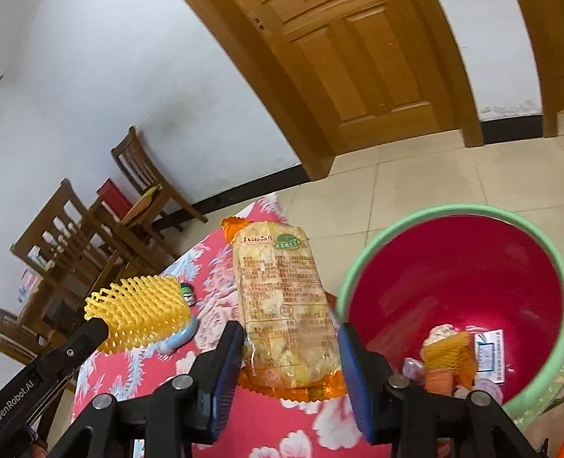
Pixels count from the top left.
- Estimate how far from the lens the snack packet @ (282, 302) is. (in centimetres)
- 11.5 cm
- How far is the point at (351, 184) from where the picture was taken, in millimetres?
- 1403 mm
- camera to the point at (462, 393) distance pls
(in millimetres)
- 276 mm
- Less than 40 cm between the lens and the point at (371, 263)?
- Yes
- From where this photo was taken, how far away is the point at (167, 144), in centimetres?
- 176.4 cm
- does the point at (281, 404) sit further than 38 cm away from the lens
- No
